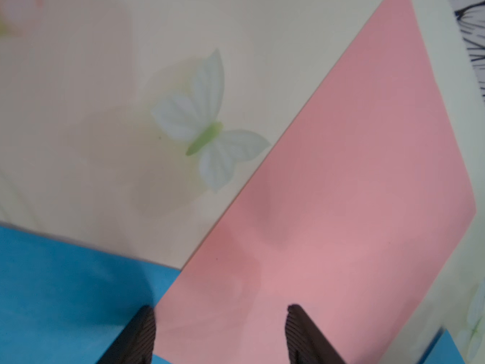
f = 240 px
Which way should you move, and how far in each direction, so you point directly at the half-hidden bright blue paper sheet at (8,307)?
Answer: left: 6.9 cm, then up: 2.0 cm
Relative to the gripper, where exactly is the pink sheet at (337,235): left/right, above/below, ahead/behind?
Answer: right: 6.2 cm, then up: 0.4 cm, then forward: 4.4 cm
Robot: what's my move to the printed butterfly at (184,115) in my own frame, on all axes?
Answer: left: 1.4 cm, then up: 6.9 cm, then forward: 2.4 cm
